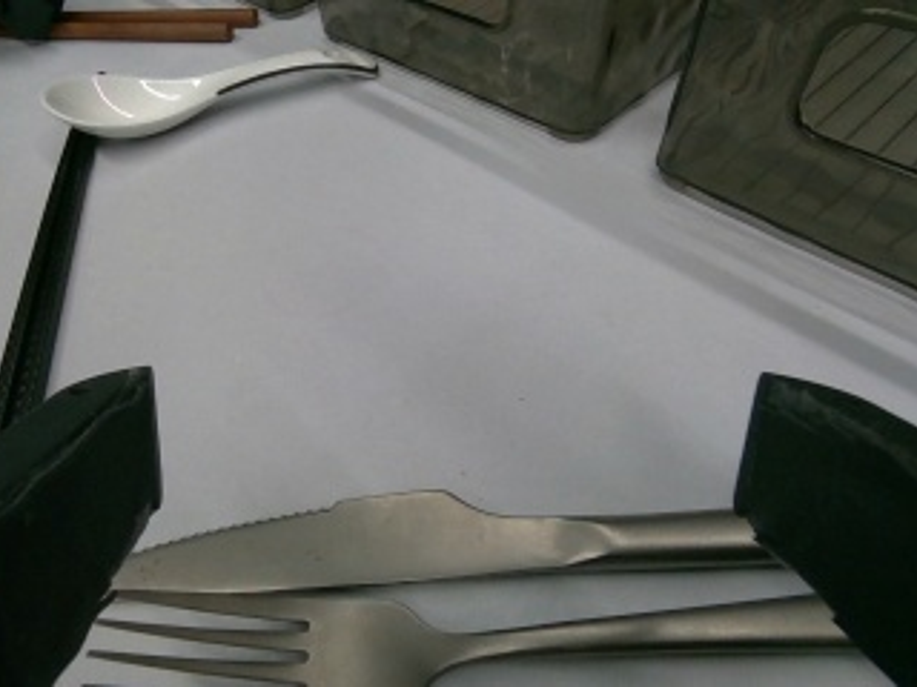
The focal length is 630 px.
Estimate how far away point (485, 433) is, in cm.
15.2
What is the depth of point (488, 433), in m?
0.152
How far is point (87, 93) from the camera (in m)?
0.254
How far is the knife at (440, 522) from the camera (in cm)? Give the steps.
True span ≈ 1.8 cm
Endpoints: (439, 493), (444, 576)
Span in the image = √((444 - 439)² + (576 - 493)²) = 83 px
Depth = focal length × true span / span in the image = 630 × 1.8 / 83 = 13.7 cm
